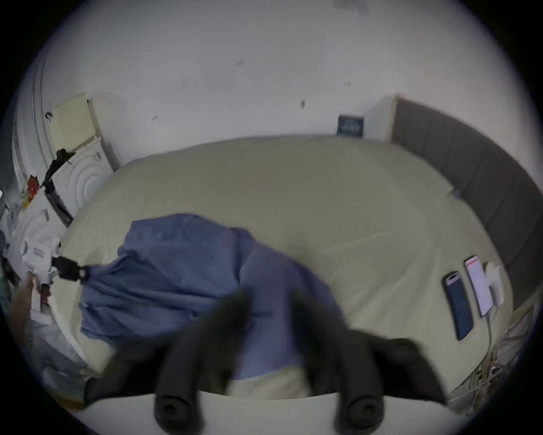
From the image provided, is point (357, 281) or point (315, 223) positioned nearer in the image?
point (357, 281)

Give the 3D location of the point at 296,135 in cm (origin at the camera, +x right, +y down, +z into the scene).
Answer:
(14.0, -45.9, 81.3)

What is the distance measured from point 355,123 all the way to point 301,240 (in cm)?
93.9

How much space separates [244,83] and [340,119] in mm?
608

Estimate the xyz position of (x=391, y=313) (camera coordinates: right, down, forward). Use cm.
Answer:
(18.9, 15.0, 17.7)

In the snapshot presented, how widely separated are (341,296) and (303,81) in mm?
992

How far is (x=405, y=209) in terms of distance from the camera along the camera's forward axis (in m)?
0.32

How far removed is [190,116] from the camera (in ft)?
2.64

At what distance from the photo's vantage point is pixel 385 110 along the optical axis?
2.334ft

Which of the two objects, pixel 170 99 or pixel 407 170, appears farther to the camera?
pixel 170 99

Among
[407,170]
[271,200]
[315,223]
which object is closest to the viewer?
[315,223]

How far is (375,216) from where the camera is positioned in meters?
0.32

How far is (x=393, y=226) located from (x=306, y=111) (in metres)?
0.82

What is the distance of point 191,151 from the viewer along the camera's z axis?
0.79 metres

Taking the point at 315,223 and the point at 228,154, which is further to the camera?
the point at 228,154

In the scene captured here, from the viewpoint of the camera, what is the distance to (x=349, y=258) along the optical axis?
0.850 feet

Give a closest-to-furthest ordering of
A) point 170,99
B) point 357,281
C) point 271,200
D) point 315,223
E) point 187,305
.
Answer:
point 187,305
point 357,281
point 315,223
point 271,200
point 170,99

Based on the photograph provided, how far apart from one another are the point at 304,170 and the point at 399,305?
44.0 cm

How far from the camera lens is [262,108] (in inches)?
31.20

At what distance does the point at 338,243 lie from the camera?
0.29 meters

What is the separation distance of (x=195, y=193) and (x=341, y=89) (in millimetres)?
953

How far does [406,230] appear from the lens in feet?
0.92

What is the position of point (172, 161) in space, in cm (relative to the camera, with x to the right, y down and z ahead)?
(-52.9, -29.9, 71.7)
